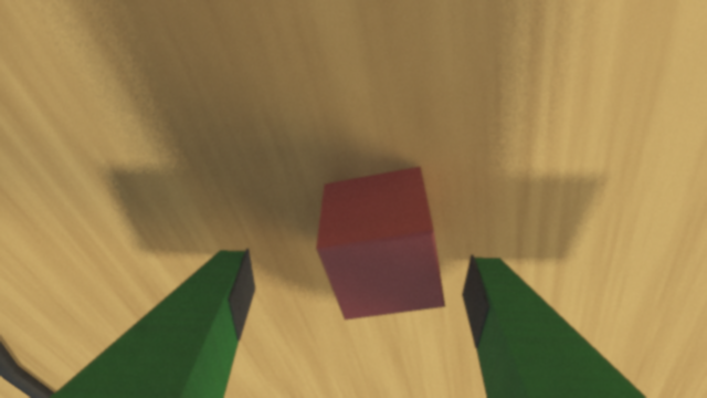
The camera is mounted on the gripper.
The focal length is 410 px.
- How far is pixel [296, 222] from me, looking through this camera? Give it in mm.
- Maybe 116 millimeters.
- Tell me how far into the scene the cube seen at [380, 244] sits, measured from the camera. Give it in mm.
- Roughly 86 millimeters from the viewpoint.
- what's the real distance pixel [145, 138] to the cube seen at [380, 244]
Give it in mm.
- Approximately 63 millimeters.
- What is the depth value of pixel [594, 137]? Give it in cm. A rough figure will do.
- I'd say 10 centimeters.
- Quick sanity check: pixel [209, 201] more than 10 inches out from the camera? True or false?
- False
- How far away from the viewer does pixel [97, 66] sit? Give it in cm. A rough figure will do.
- I'd say 9 centimeters.
